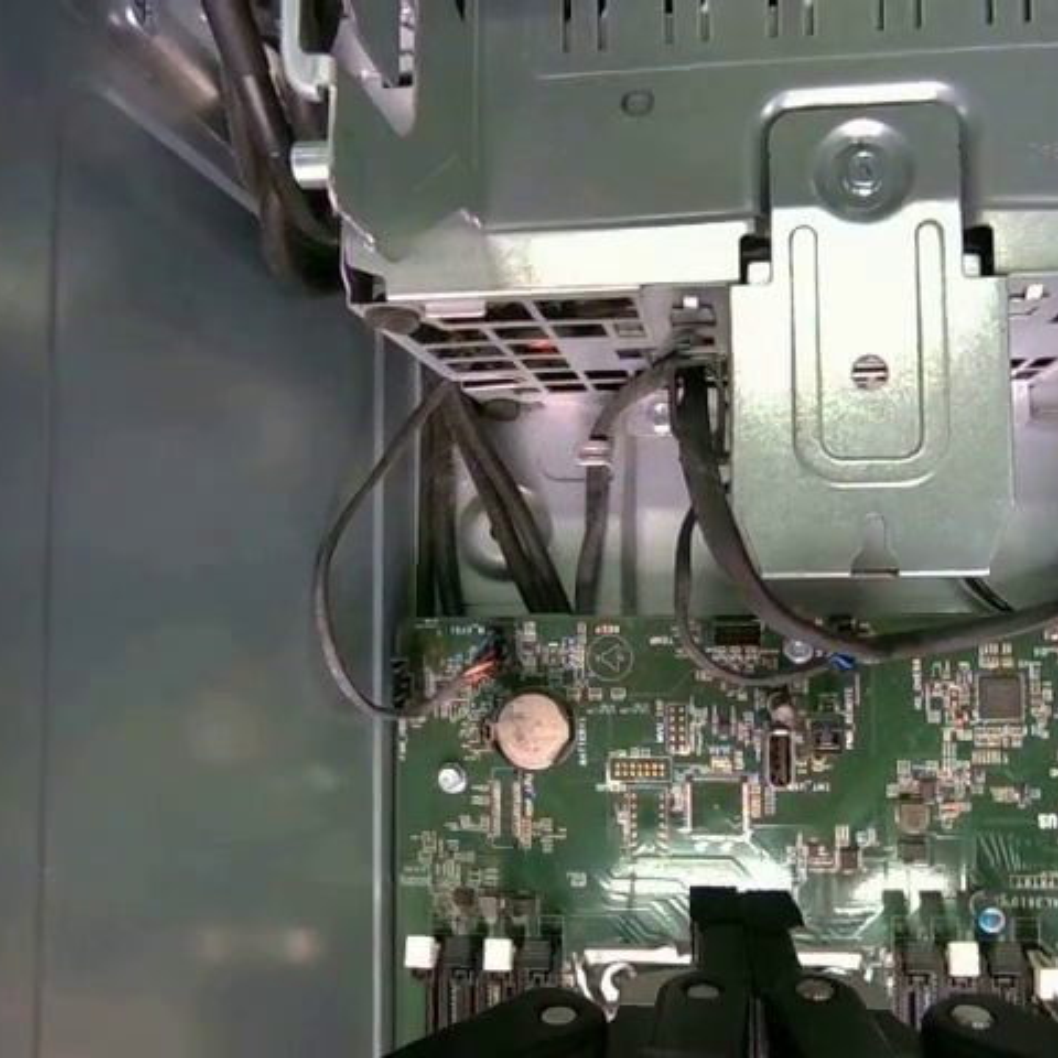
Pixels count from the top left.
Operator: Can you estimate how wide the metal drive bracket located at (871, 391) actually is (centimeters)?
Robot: I'd put it at 4.8 cm.
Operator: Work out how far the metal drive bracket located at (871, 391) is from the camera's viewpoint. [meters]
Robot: Around 0.151 m.
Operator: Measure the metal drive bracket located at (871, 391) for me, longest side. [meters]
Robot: Approximately 0.083 m.
